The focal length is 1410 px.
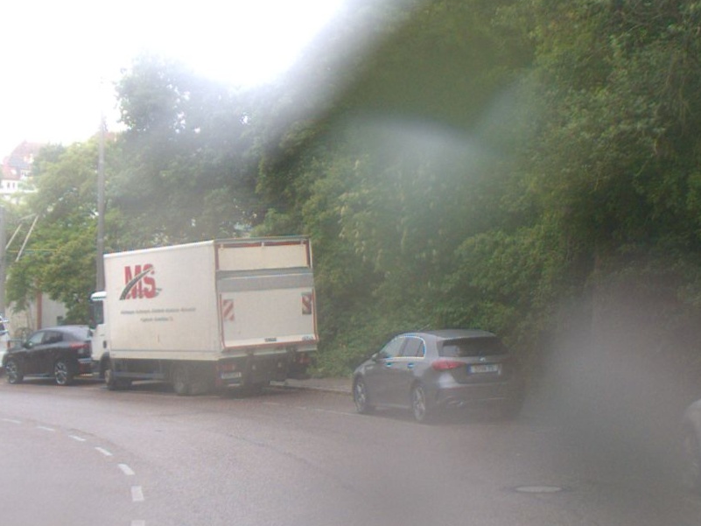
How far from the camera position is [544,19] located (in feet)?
75.2

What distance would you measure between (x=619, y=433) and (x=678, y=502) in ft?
22.8

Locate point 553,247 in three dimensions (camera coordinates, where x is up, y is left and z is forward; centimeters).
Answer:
(29, -391, 2744)

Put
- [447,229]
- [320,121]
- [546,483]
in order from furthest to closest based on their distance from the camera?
1. [320,121]
2. [447,229]
3. [546,483]

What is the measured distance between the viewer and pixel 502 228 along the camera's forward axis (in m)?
29.5

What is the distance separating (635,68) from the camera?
21.0 m

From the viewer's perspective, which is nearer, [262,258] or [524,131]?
[524,131]

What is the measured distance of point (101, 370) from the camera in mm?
37149

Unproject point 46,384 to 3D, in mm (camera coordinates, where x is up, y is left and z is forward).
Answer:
(-3281, 8638, 39796)

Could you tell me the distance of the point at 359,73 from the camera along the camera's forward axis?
3926 cm

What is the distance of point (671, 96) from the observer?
2115 cm

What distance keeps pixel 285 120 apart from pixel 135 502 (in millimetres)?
29513

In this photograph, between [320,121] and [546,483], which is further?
[320,121]

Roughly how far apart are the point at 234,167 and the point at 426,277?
2613 centimetres

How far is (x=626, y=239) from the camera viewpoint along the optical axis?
24.0 meters

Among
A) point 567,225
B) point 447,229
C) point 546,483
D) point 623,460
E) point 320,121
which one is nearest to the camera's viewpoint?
point 546,483

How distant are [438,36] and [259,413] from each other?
57.0 feet

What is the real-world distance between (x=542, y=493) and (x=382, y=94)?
30122 mm

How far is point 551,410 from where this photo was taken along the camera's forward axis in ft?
77.2

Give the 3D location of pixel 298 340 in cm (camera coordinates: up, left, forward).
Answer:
(-165, 117, 3181)

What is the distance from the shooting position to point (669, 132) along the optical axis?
22.1 meters

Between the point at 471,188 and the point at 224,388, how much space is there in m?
10.1

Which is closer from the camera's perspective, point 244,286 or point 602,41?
point 602,41
